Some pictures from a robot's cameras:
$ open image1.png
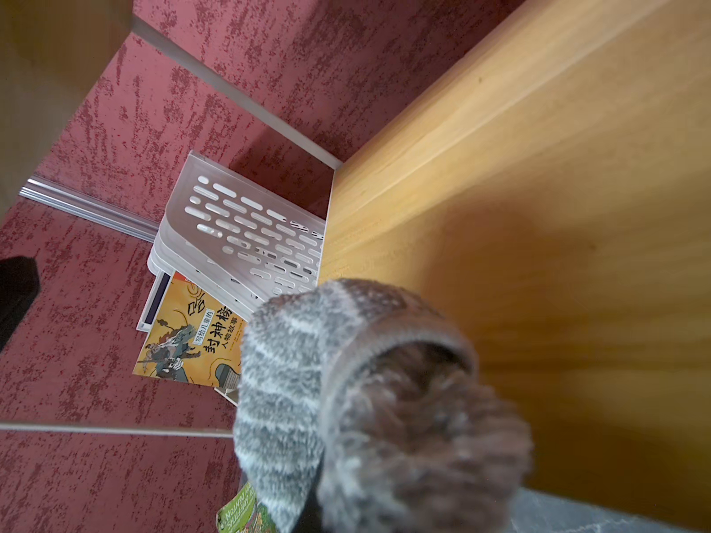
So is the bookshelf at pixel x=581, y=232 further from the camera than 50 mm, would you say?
Yes.
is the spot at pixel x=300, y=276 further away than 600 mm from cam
No.
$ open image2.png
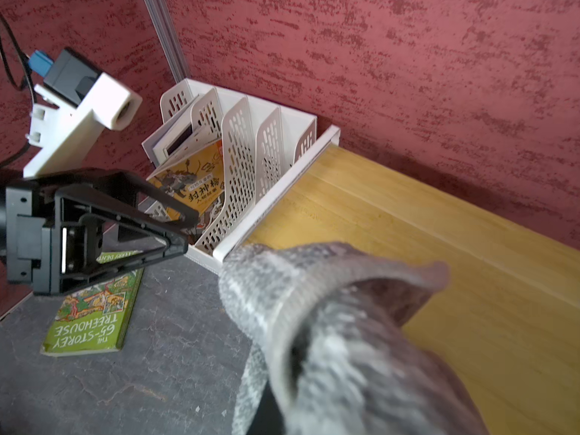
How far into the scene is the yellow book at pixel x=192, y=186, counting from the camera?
521 mm.
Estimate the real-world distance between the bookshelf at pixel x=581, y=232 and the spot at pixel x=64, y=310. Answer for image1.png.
753 mm.
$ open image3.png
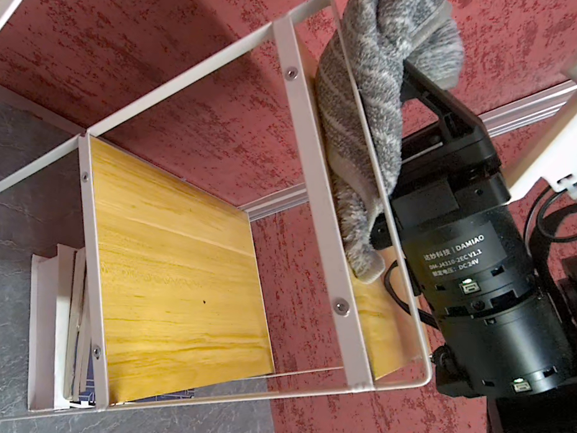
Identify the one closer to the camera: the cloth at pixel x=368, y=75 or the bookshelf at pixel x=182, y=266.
The cloth.
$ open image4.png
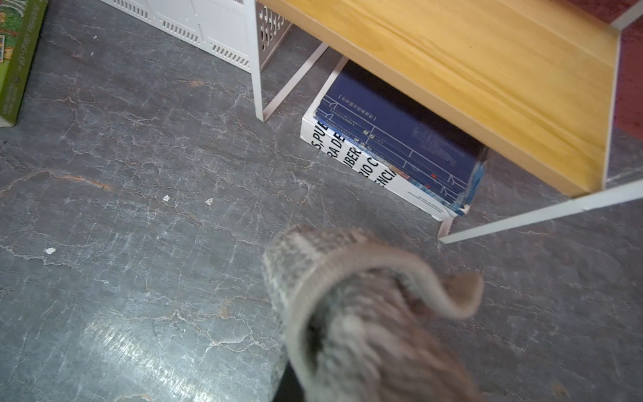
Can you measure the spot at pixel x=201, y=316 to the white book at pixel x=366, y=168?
247 mm.
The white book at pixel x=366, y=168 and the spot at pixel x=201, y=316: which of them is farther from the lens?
The white book at pixel x=366, y=168.
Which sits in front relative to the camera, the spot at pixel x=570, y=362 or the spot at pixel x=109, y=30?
The spot at pixel x=570, y=362.
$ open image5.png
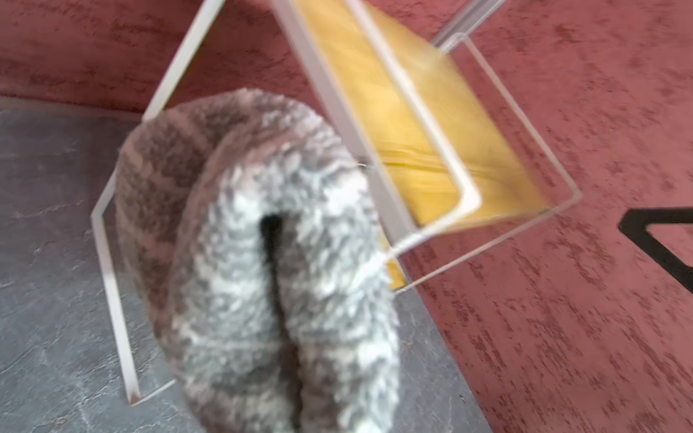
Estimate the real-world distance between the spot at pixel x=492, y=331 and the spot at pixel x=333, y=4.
732 mm.
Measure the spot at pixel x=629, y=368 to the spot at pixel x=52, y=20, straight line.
969 mm.
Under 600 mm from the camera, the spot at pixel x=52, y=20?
Yes.
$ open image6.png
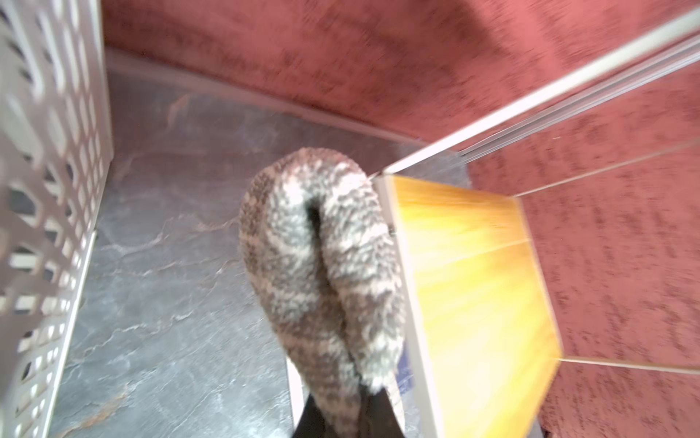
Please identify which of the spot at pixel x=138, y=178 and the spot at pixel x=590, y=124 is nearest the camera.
The spot at pixel x=138, y=178.
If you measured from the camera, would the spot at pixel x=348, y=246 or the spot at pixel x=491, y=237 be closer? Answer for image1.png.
The spot at pixel x=491, y=237.
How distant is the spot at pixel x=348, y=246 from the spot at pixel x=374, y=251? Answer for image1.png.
32 mm.
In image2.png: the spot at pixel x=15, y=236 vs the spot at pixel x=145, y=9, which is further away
The spot at pixel x=145, y=9.
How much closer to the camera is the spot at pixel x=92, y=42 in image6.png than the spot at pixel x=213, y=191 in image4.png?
182 mm.
